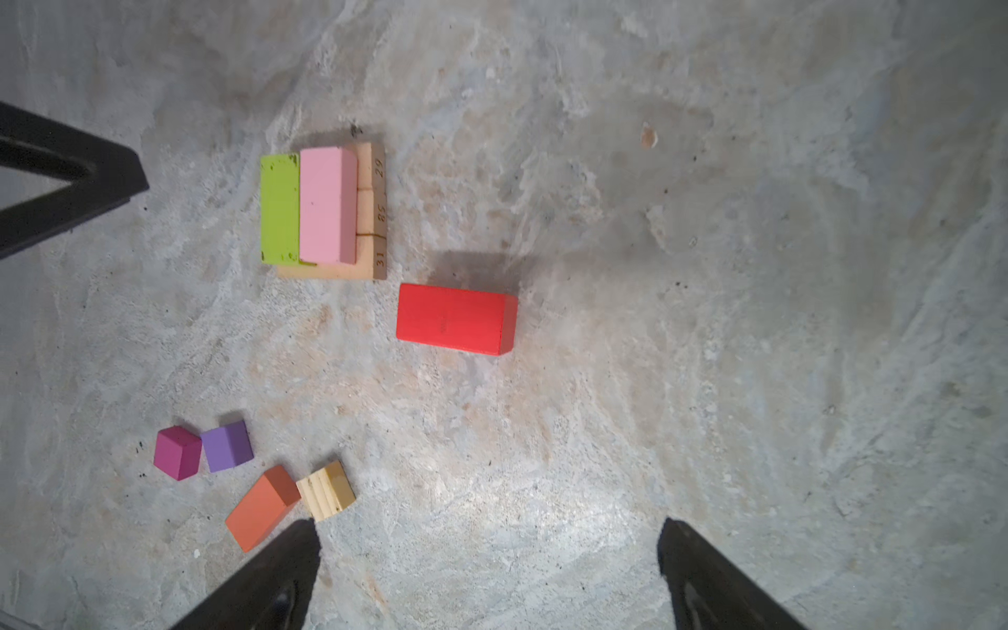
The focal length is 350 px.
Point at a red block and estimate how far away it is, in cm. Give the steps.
Location: (449, 318)
Endpoints: (453, 348), (459, 290)
Span in pixels = √((459 - 453)² + (348 - 290)²) = 58 px
Real span ≈ 2.9 cm
Depth = focal length · real span / span in pixels = 350 · 2.9 / 58 = 17.5 cm
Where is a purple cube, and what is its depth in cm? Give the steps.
Location: (226, 440)
Endpoints: (221, 426), (233, 466)
Span in pixels = √((233 - 221)² + (466 - 426)²) = 42 px
Real span ≈ 2.9 cm
Depth = focal length · real span / span in pixels = 350 · 2.9 / 42 = 24.2 cm
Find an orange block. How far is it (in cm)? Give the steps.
Location: (271, 500)
Endpoints: (235, 539), (290, 476)
Span in pixels = √((290 - 235)² + (539 - 476)²) = 84 px
Real span ≈ 6.5 cm
Depth = focal length · real span / span in pixels = 350 · 6.5 / 84 = 27.1 cm
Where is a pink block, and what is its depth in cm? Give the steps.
Location: (327, 165)
Endpoints: (300, 205), (356, 205)
Span in pixels = 356 - 300 = 56 px
Real span ≈ 3.3 cm
Depth = focal length · real span / span in pixels = 350 · 3.3 / 56 = 20.6 cm
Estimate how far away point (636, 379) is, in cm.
18.8
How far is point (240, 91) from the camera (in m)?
0.25
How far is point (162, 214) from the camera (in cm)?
28.6
